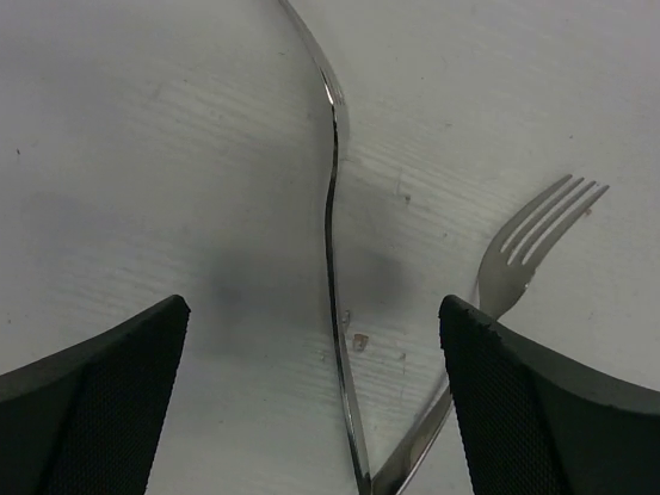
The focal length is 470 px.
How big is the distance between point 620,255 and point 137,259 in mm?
178

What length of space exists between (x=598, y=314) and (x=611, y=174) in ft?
0.18

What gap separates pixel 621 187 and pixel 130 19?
0.18m

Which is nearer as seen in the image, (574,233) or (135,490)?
(135,490)

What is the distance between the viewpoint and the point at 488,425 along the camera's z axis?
0.341 ft

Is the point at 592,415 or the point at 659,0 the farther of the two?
the point at 659,0

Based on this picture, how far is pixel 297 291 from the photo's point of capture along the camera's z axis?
0.557ft

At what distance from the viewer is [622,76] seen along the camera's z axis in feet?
0.53

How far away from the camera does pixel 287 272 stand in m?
0.17

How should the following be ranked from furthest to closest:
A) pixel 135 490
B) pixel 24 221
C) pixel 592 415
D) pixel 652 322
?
pixel 652 322
pixel 24 221
pixel 135 490
pixel 592 415

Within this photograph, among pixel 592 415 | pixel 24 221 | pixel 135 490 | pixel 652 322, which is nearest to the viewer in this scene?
pixel 592 415

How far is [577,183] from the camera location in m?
0.17

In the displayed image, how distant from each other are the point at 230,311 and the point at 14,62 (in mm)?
108

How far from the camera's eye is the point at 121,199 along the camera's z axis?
0.525 feet

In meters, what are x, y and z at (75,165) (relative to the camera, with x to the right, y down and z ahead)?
(-0.086, -0.028, 0.157)

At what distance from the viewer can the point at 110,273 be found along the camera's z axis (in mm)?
165

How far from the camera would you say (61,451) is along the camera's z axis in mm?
82

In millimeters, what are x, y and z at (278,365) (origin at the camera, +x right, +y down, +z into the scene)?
(-19, 45, 175)

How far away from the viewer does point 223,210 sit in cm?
16.3

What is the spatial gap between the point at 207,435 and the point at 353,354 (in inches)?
2.58

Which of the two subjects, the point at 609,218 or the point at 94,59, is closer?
the point at 94,59

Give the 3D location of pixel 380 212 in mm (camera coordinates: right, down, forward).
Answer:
(18, -12, 166)
